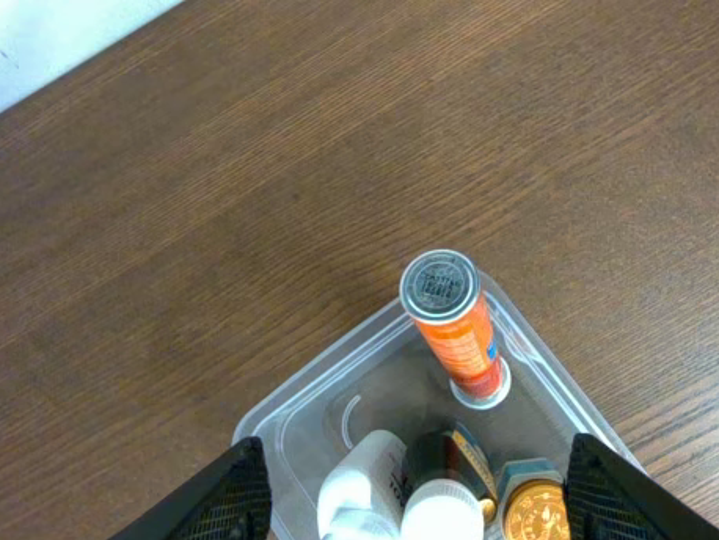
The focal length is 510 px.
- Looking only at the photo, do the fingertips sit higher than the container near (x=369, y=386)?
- no
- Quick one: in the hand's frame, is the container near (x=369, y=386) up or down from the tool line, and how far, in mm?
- 118 millimeters down
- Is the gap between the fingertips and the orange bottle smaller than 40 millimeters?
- no
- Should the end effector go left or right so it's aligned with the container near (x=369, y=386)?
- left
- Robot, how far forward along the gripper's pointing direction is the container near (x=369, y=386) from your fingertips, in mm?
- 176 millimeters
